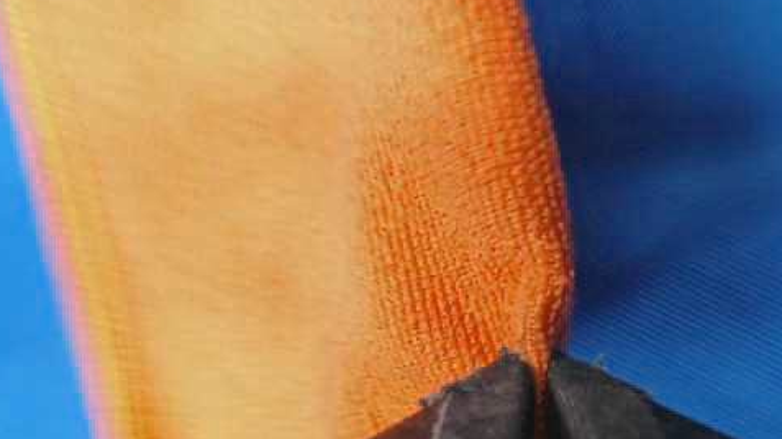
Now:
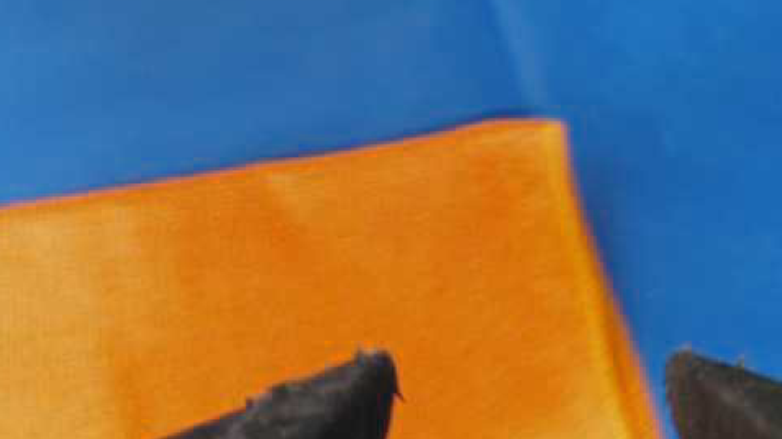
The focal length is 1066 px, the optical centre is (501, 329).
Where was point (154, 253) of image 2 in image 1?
out of view
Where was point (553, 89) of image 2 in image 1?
out of view
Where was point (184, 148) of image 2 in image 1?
out of view
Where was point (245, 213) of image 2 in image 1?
out of view
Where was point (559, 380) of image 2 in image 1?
out of view
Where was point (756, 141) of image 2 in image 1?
out of view
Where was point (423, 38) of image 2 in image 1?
out of view
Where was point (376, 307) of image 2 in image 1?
out of view
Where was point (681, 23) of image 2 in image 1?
out of view
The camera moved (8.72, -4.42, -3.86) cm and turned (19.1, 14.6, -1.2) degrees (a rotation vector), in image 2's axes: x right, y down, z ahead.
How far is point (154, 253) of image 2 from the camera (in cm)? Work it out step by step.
Match in image 1: out of view, so can't triangulate
Depth by eye ~ 30.0 cm
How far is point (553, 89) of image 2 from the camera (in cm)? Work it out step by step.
Match in image 1: out of view, so can't triangulate
Depth by eye ~ 33.7 cm
